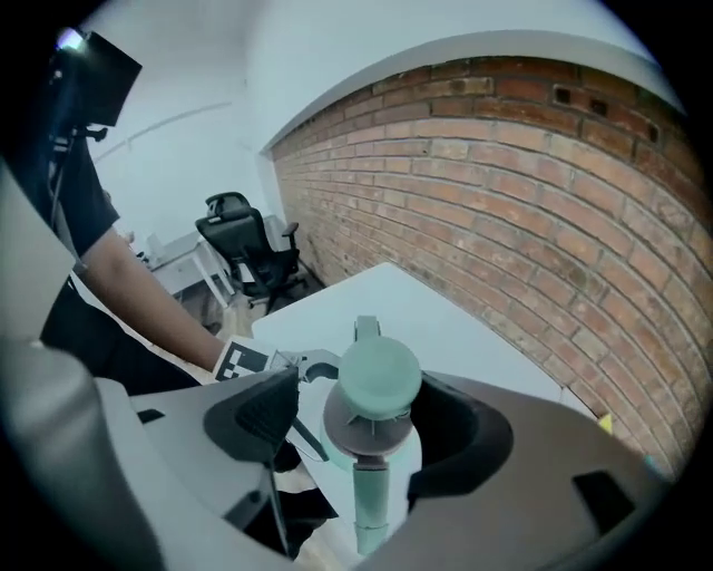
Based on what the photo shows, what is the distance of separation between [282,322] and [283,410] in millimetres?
484

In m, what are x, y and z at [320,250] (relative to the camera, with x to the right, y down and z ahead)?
(-0.275, -0.356, 1.423)

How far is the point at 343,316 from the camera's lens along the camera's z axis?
52.6 centimetres

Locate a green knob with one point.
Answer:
(379, 380)

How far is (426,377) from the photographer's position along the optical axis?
0.076 meters

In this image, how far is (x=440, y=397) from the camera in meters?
0.063

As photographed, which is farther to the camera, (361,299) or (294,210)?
(294,210)

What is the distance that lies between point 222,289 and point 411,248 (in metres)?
2.389

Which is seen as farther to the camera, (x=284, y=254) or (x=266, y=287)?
(x=284, y=254)

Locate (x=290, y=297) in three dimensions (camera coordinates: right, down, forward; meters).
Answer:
(-0.620, 0.059, 1.632)

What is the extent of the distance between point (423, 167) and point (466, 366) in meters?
0.578

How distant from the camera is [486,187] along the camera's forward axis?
30.8 centimetres

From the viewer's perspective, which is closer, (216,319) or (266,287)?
(266,287)

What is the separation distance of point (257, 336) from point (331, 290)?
29.7 centimetres

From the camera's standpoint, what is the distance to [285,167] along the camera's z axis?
53.38 inches

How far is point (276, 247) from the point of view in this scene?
1.911 meters

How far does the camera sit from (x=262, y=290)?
1.186m

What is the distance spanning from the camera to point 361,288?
62.1cm
